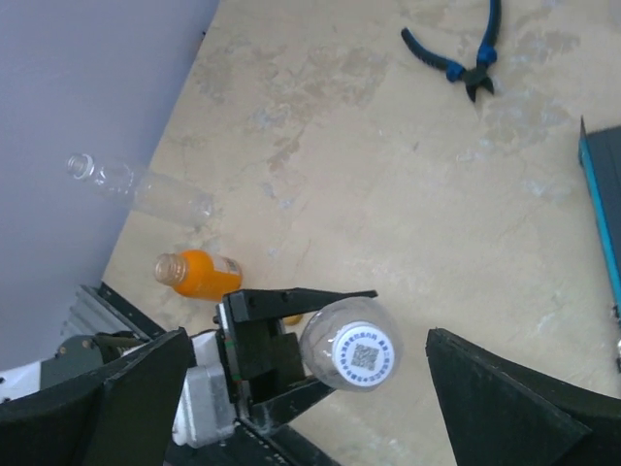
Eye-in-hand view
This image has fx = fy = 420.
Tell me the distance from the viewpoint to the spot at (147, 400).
4.1 in
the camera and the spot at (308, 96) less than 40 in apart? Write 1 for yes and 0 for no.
1
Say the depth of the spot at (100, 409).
3.2 in
